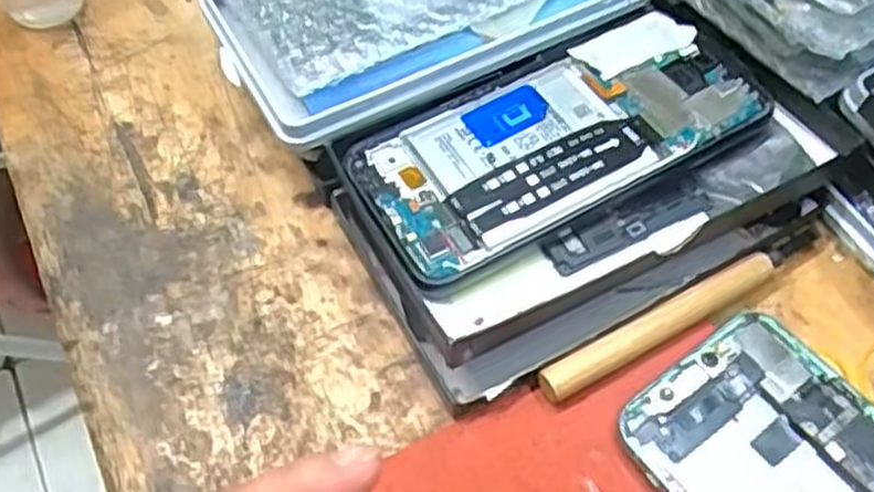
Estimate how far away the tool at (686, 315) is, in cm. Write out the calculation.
Opposite edges: (541, 389), (814, 239)
Physical size across the view ~ 11.3 cm
Size in pixels = sqrt((814 - 541)**2 + (389 - 239)**2) = 311 px
Focal length ~ 880 px
Depth = focal length * physical size / size in pixels = 880 * 11.3 / 311 = 32.0 cm
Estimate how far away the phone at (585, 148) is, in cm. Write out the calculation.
Opposite edges: (381, 230), (718, 58)
Physical size across the view ~ 14.6 cm
Size in pixels = sqrt((718 - 381)**2 + (230 - 58)**2) = 378 px
Depth = focal length * physical size / size in pixels = 880 * 14.6 / 378 = 34.0 cm
